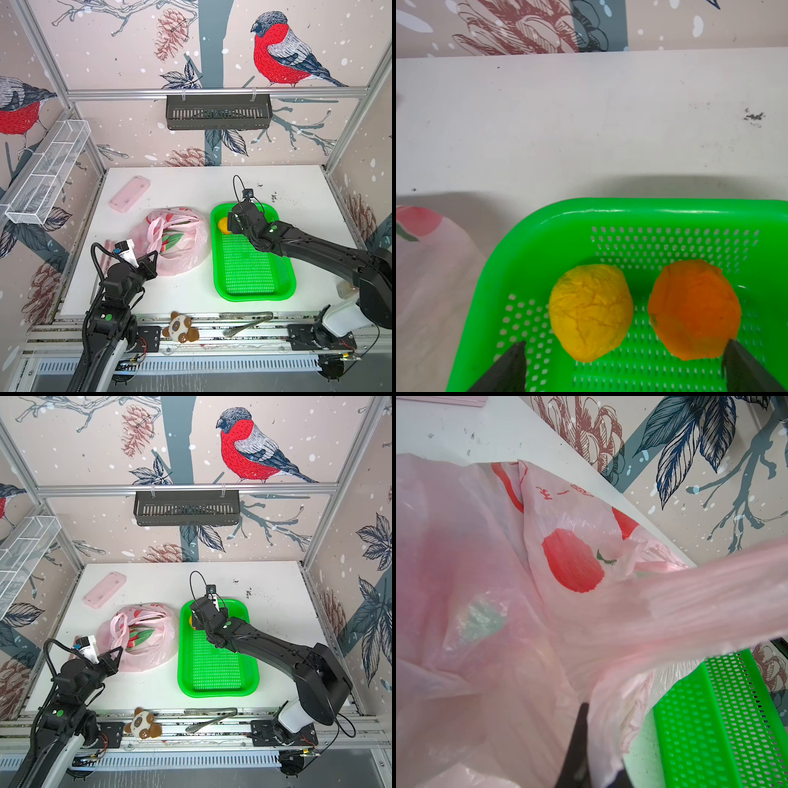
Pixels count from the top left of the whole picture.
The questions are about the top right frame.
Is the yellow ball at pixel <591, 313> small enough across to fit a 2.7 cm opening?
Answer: nope
